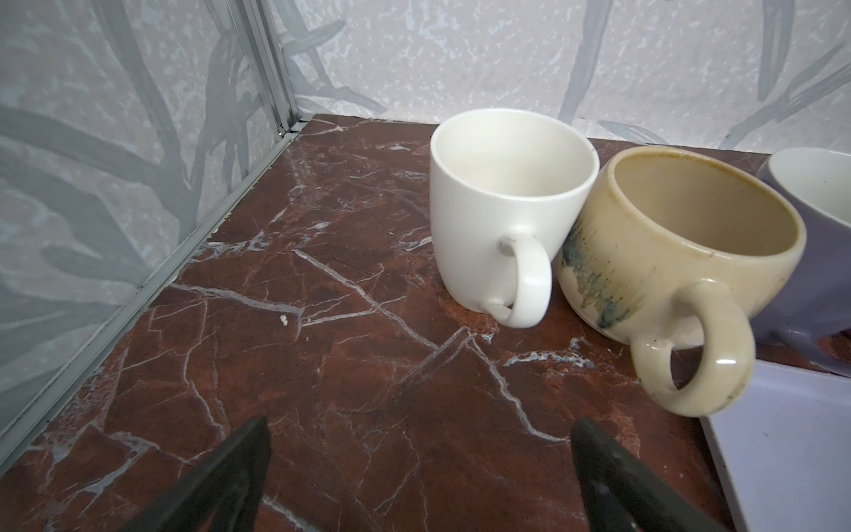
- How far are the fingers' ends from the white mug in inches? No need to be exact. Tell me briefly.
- 3 inches from the fingertips.
